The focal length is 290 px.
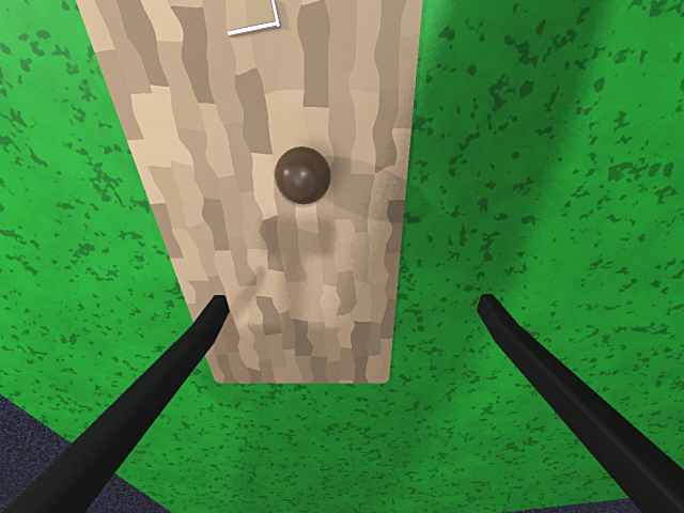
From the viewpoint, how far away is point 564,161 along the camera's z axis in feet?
0.787

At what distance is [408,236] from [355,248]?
5.1 cm

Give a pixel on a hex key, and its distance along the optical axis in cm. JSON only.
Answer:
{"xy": [259, 26], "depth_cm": 19.5}

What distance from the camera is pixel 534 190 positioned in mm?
252

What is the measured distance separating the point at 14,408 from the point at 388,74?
2407mm

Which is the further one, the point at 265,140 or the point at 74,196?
the point at 74,196

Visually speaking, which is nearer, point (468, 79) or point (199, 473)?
point (468, 79)

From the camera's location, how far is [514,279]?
0.298 metres

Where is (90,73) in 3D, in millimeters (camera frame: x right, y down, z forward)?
(-183, -133, 214)

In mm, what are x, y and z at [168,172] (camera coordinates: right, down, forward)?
(-146, -71, 248)

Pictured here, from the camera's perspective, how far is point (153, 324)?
33.7cm

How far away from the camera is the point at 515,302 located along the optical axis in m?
0.313

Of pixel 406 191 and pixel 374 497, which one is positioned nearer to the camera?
pixel 406 191

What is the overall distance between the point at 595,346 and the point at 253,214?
16.14 inches

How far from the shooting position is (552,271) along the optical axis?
11.54 inches

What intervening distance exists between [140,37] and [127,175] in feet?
0.344

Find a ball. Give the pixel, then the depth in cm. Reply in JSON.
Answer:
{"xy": [302, 175], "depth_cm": 20.5}

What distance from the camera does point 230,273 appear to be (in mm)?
298

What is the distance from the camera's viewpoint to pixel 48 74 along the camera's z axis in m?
0.215
